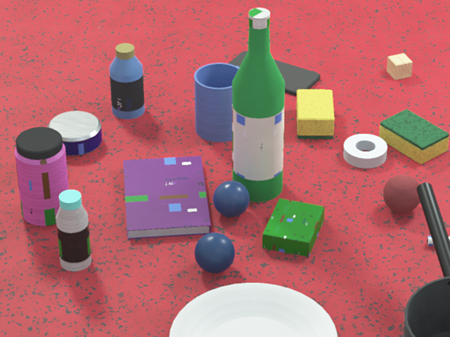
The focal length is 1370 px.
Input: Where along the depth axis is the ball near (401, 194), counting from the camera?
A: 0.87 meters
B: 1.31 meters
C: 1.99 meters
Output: C
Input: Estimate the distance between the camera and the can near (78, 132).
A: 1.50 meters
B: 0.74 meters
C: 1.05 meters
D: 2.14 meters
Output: D
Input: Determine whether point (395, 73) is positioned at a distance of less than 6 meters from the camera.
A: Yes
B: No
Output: A
